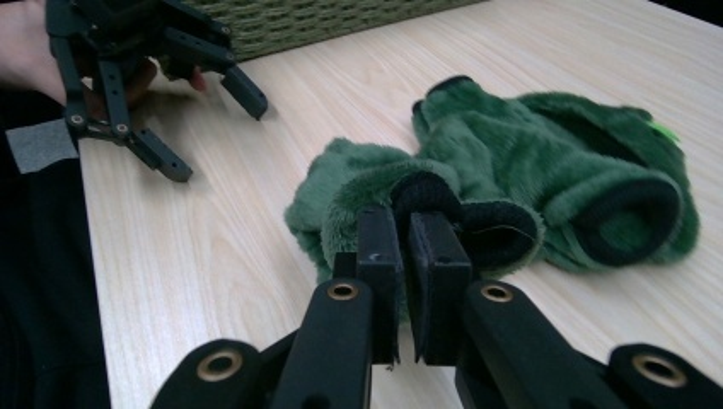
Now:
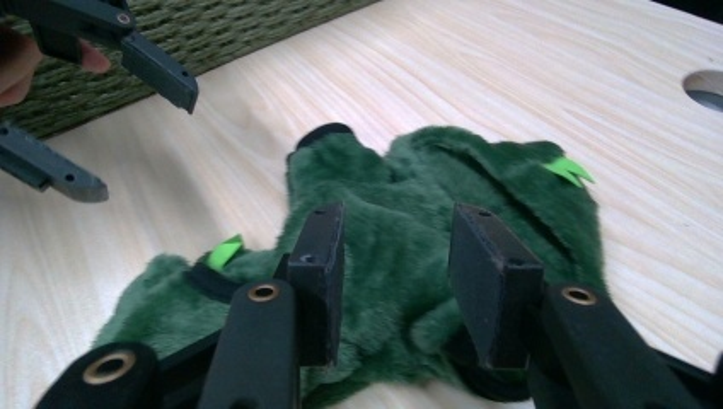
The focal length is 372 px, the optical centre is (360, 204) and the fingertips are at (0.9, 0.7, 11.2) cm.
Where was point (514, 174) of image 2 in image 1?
[617, 120]
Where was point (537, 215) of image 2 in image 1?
[637, 151]
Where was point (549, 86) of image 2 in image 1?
[629, 80]
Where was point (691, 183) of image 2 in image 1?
out of view
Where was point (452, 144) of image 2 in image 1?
[555, 104]
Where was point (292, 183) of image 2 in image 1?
[424, 118]
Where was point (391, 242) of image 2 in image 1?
[532, 144]
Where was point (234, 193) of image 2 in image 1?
[362, 128]
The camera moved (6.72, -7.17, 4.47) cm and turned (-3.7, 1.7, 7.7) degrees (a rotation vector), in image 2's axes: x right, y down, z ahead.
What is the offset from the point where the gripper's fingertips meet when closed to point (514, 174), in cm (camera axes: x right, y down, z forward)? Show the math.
In image 1: (617, 120)
Lens distortion: small
Without the rotation = (617, 120) rotated by (3.7, -1.7, -7.7) degrees = (591, 63)
Shift in y = 63 − 174 = -111 px
Pixels from centre = 63 − 204 = -141 px
Depth = (focal length × move down − pixels from centre × move ahead) / shift = (372 × (-7.17) − (-141) × 4.47) / (-111) = (-2667.24 − (-630.27)) / (-111) = -2036.97 / (-111) = 18.4 cm
Right of the camera = (x − centre x) × depth / focal length = (514 − 360) × 18.4 / 372 = 7.6 cm
Down from the camera = (y − centre y) × depth / focal length = (174 − 204) × 18.4 / 372 = -1.5 cm
From the fingertips = (right, down, depth) − fingertips = (7.6, -1.5, 18.4) − (0.9, 0.7, 11.2) = (6.7, -2.2, 7.2) cm
Would closing now pinch that exact spot? no
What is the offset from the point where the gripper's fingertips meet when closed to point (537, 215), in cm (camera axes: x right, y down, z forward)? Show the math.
In image 1: (637, 151)
Lens distortion: small
Without the rotation = (637, 151) rotated by (3.7, -1.7, -7.7) degrees = (613, 92)
Shift in y = 92 − 215 = -123 px
Pixels from centre = 92 − 204 = -112 px
Depth = (focal length × move down − pixels from centre × move ahead) / shift = (372 × (-7.17) − (-112) × 4.47) / (-123) = (-2667.24 − (-500.64)) / (-123) = -2166.6 / (-123) = 17.6 cm
Right of the camera = (x − centre x) × depth / focal length = (537 − 360) × 17.6 / 372 = 8.4 cm
Down from the camera = (y − centre y) × depth / focal length = (215 − 204) × 17.6 / 372 = 0.5 cm
From the fingertips = (right, down, depth) − fingertips = (8.4, 0.5, 17.6) − (0.9, 0.7, 11.2) = (7.5, -0.2, 6.4) cm
Would closing now pinch that exact spot? no
